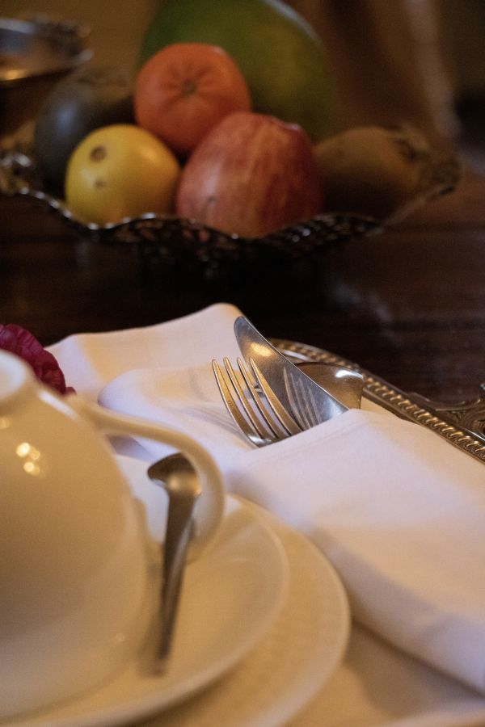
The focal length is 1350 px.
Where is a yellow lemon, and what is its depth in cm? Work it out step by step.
Position in the image: (120, 175)
Opposite edges: (65, 186), (179, 164)
Size in the image = sqrt((179 - 65)^2 + (186 - 164)^2) = 116 px
Actual size ≈ 6.7 cm
Distance from the camera = focal length * actual size / size in the image = 1350 * 6.7 / 116 = 78.0 cm
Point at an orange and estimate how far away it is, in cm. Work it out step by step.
Position in the image: (187, 93)
Opposite edges: (137, 122), (236, 65)
Size in the image = sqrt((236 - 137)^2 + (122 - 65)^2) = 114 px
Actual size ≈ 6.8 cm
Distance from the camera = focal length * actual size / size in the image = 1350 * 6.8 / 114 = 80.5 cm
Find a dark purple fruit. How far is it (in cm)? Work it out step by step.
Position in the image: (79, 116)
Opposite edges: (39, 173), (118, 69)
Size in the image = sqrt((118 - 39)^2 + (173 - 69)^2) = 131 px
Actual size ≈ 8.0 cm
Distance from the camera = focal length * actual size / size in the image = 1350 * 8.0 / 131 = 82.4 cm
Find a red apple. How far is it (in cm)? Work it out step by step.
Position in the image: (250, 176)
Opposite edges: (179, 191), (316, 163)
Size in the image = sqrt((316 - 179)^2 + (191 - 163)^2) = 140 px
Actual size ≈ 7.9 cm
Distance from the camera = focal length * actual size / size in the image = 1350 * 7.9 / 140 = 76.2 cm
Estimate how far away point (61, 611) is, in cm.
44.3
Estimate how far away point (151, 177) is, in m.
0.777
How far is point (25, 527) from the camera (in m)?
0.438
